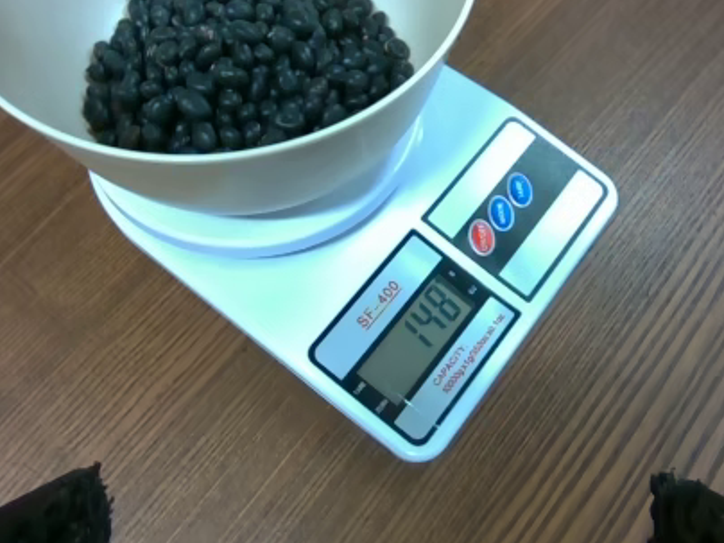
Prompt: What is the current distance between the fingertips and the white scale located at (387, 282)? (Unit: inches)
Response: 5.5 in.

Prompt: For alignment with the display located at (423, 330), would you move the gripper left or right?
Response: Right.

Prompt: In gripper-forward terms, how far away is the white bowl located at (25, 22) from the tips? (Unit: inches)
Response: 6.2 in.

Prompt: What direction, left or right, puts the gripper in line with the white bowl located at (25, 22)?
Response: Left.

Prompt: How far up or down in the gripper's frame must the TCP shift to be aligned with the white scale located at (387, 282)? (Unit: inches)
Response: 0.9 in down.

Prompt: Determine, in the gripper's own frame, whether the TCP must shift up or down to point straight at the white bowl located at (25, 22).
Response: Up.

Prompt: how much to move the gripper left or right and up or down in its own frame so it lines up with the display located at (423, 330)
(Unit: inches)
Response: 0.5 in right and 1.5 in down.

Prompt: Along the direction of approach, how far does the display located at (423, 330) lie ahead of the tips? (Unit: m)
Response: 0.128 m.

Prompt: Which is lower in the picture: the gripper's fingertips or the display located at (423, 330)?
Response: The gripper's fingertips.

